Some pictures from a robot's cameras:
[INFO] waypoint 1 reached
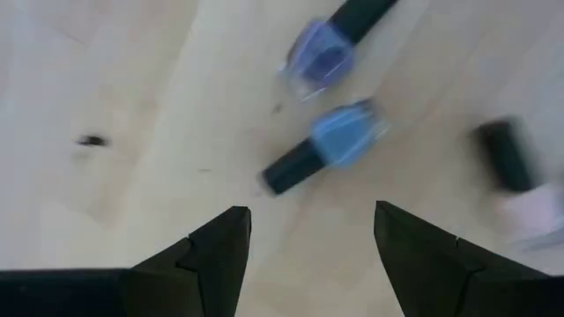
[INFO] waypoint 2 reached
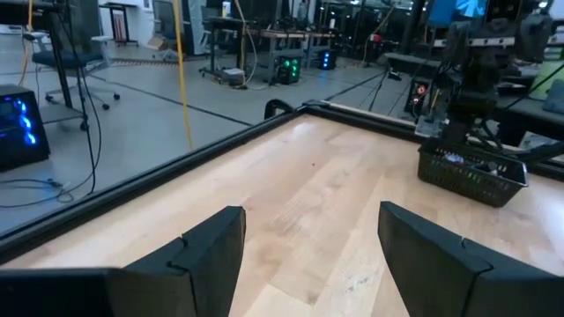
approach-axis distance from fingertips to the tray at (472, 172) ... 310mm.
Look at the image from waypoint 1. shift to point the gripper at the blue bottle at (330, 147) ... Right by 11mm; up by 16mm.
